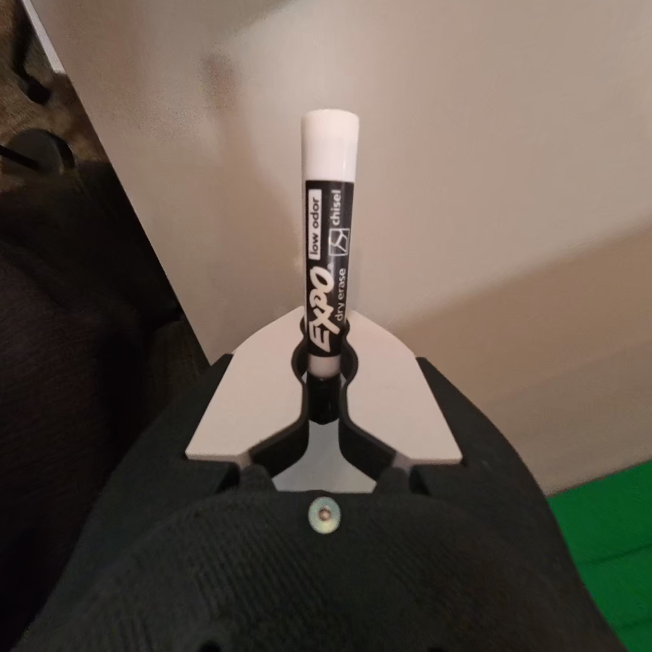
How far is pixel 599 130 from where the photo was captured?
170mm

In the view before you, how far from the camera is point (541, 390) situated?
0.590 feet

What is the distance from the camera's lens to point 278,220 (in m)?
0.19

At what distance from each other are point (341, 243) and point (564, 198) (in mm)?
174

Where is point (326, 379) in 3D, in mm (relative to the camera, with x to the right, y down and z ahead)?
(0, 22, 114)

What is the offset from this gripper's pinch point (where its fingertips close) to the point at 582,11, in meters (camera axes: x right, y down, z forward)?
(0.157, -0.185, 0.021)

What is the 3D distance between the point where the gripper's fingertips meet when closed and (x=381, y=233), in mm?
76

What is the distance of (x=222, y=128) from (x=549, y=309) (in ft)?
0.81

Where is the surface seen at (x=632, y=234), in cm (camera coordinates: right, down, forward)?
(19.2, -5.8, 17.2)

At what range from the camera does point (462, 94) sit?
17.5cm

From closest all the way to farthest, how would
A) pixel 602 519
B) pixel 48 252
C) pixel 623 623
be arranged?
pixel 623 623, pixel 602 519, pixel 48 252

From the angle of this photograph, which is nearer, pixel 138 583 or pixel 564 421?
pixel 138 583

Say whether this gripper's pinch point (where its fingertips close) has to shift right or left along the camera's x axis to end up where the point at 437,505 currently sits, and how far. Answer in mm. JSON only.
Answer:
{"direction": "right", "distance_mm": 22}

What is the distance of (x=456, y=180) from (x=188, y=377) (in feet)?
0.86

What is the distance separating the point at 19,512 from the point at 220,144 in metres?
0.26

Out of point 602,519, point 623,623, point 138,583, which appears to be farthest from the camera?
point 602,519

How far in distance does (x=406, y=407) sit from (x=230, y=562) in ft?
0.17

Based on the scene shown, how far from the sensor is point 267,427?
71mm

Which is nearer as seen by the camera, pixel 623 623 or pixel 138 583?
pixel 138 583

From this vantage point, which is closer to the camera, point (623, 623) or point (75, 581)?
point (75, 581)

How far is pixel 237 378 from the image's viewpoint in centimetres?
8.6

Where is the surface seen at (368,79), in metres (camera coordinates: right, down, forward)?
(0.028, -0.160, 0.178)

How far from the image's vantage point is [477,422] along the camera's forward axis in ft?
0.24

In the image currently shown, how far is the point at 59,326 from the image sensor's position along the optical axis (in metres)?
0.20

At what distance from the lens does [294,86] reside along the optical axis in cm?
18.1

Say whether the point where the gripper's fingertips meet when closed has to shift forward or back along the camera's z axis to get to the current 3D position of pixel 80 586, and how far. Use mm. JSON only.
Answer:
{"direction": "back", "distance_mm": 101}

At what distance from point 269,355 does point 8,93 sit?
1.56 metres
